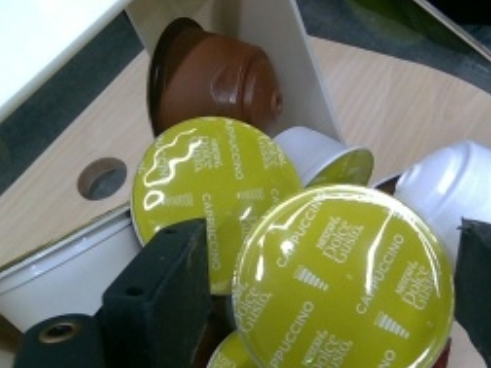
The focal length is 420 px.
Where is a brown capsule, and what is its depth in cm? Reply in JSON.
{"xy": [217, 76], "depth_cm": 13.2}
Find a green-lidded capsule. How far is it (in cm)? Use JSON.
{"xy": [341, 291], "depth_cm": 8.7}
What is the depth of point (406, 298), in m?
0.087
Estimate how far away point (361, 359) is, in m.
0.084
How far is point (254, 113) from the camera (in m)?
0.137
